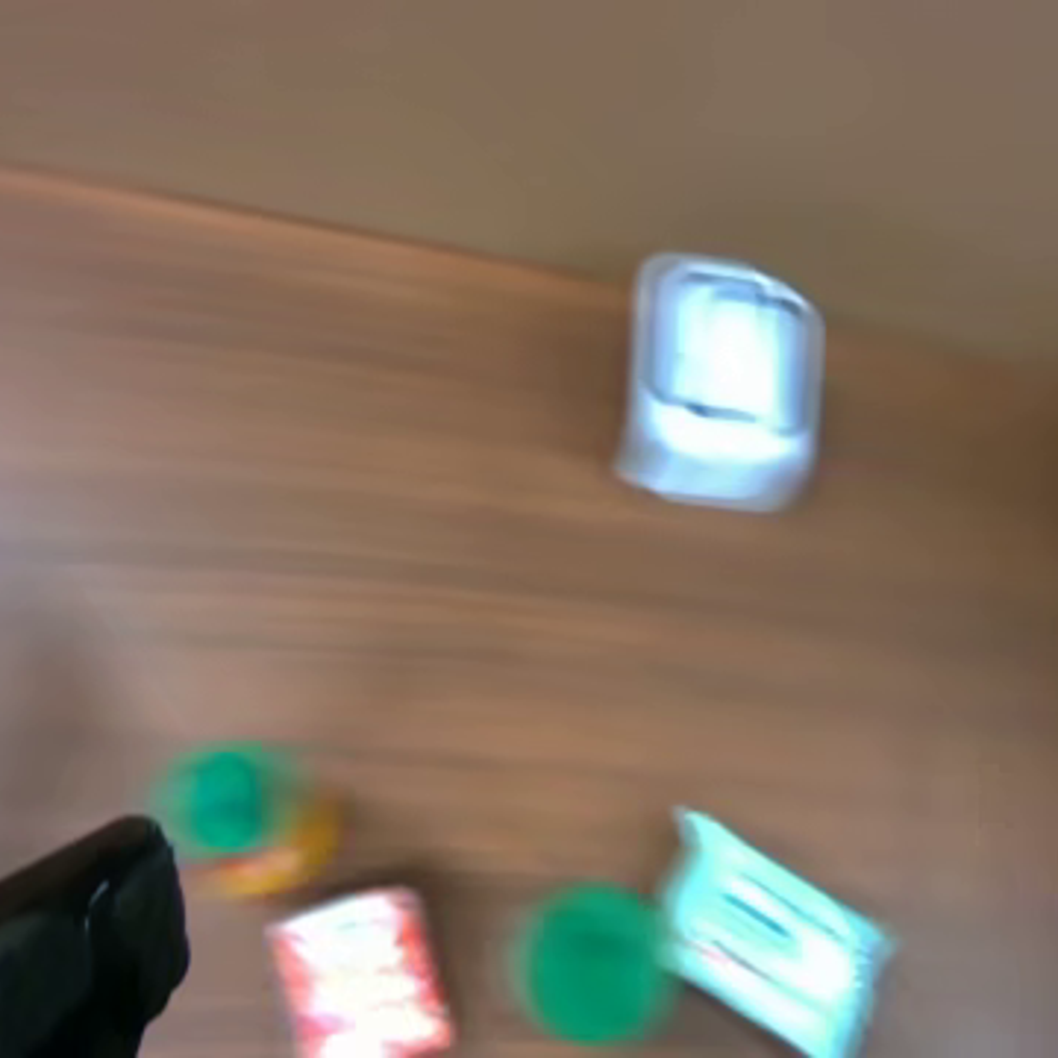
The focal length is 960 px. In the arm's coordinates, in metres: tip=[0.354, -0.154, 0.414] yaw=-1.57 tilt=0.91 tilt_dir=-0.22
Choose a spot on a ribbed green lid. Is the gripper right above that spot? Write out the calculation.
Ribbed green lid: pixel (595, 983)
Spot straight below the gripper: (409, 941)
Gap right in the image ≈ 0.077 m
Gap up in the image ≈ -0.017 m
Image right, in the arm's axes = (cos(yaw), sin(yaw)) = (cos(-1.57), sin(-1.57)) = (0.001, -1.000)
Image up, in the arm's axes = (-sin(yaw), cos(yaw)) = (1.000, 0.001)
Move = gap right × image right + gap up × image up = 0.077 × (0.001, -1.000) + (-0.017) × (1.000, 0.001) = (-0.017, -0.077) m
Target = tip + move = (0.354, -0.154) + (-0.017, -0.077) = (0.337, -0.231) m
Distance to move = √((-0.017)² + (-0.077)²) = 0.079 m
Lined up (within 0.02 m)? 0.079 ≥ 0.02, so no
